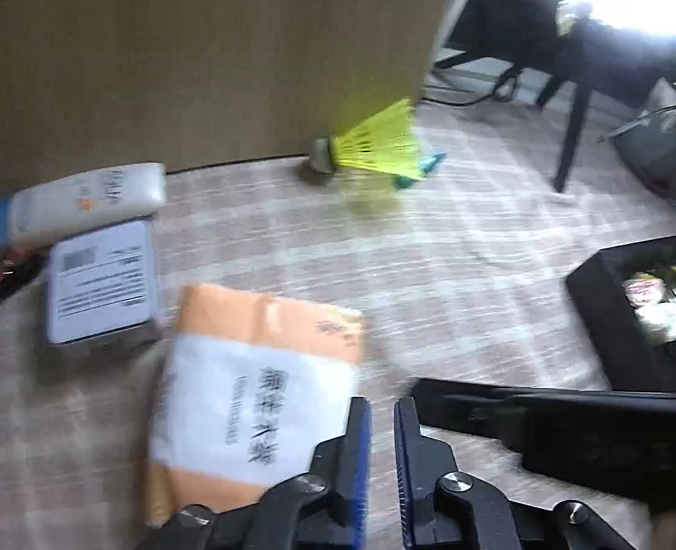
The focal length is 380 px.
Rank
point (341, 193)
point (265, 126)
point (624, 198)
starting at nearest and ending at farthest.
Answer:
point (265, 126)
point (341, 193)
point (624, 198)

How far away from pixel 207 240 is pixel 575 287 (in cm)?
28.2

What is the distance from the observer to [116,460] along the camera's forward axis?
0.159 metres

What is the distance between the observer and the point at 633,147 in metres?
0.405

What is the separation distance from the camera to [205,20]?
154 millimetres

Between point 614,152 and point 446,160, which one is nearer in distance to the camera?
point 446,160

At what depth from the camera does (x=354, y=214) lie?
264mm

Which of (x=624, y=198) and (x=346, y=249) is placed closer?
(x=346, y=249)

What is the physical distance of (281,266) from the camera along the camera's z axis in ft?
0.767

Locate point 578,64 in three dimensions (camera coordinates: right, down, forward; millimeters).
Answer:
(217, -208, 261)

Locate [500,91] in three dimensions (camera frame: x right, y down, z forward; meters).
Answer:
(0.197, -0.240, 0.406)

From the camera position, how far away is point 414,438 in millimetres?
94

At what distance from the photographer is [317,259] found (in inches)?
9.49

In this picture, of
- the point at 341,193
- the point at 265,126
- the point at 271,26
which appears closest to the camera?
the point at 271,26

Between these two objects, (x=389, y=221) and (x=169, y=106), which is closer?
(x=169, y=106)

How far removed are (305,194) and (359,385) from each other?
138 millimetres

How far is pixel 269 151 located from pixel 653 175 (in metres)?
0.525

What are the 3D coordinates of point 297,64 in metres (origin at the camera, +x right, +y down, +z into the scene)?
(-0.026, -0.124, 0.196)

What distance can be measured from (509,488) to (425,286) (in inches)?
5.70

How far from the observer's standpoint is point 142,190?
0.212m

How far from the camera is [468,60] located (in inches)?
14.54

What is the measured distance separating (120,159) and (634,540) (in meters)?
0.462

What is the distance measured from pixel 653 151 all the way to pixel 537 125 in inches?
7.55
